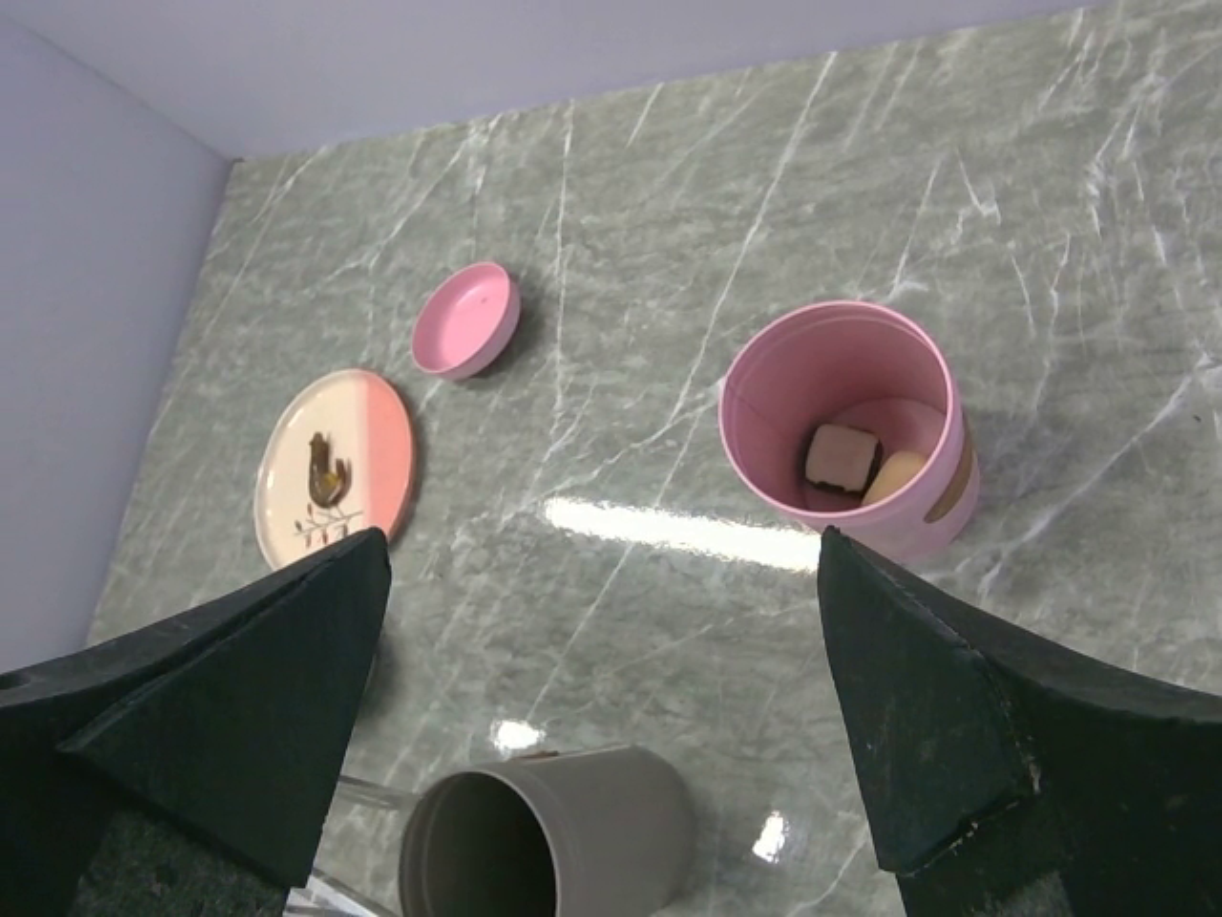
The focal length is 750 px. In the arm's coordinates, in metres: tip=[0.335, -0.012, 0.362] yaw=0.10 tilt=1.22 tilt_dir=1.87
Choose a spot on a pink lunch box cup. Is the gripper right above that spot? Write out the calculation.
Pink lunch box cup: at (852, 428)
Where the gripper would land: (905, 640)
Gap right in the image: about -0.013 m
Gap up in the image: about 0.125 m
Image right, in the arm's axes = (cos(yaw), sin(yaw)) = (cos(0.10), sin(0.10)) = (0.995, 0.100)
Image up, in the arm's axes = (-sin(yaw), cos(yaw)) = (-0.100, 0.995)
Move = gap right * image right + gap up * image up = -0.013 * (0.995, 0.100) + 0.125 * (-0.100, 0.995) = (-0.025, 0.123) m
New position = tip + move = (0.335, -0.012) + (-0.025, 0.123) = (0.310, 0.111) m
Length of the move = sqrt((-0.025)^2 + 0.123^2) = 0.126 m
Lined up (within 0.02 m)? 0.126 >= 0.02, so no
